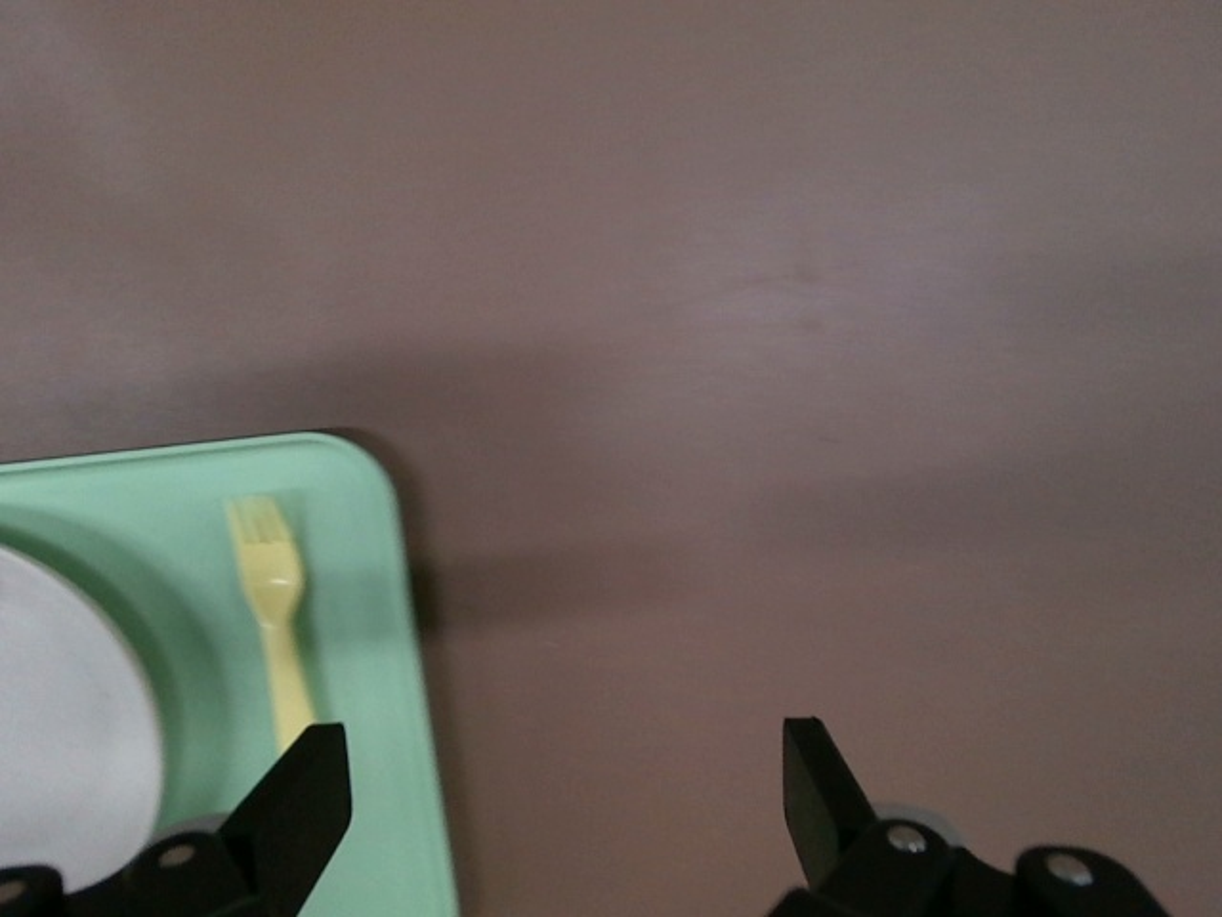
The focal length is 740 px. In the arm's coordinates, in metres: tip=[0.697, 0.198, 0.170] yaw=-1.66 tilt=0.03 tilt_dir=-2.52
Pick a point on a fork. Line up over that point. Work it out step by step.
Fork: at (273, 602)
Going straight down, the gripper lands at: (579, 543)
Offset right in the picture ~ -0.134 m
Offset up in the picture ~ -0.022 m
Picture right, in the arm's axes = (cos(yaw), sin(yaw)) = (cos(-1.66), sin(-1.66)) = (-0.089, -0.996)
Picture up, in the arm's axes = (-sin(yaw), cos(yaw)) = (0.996, -0.089)
Move = offset right * picture right + offset up * picture up = -0.134 * (-0.089, -0.996) + (-0.022) * (0.996, -0.089) = (-0.010, 0.135) m
Target = tip + move = (0.697, 0.198) + (-0.010, 0.135) = (0.687, 0.333) m
Distance to move = sqrt((-0.010)**2 + 0.135**2) = 0.135 m
Lined up before the move (within 0.02 m)? 0.135 >= 0.02, so no
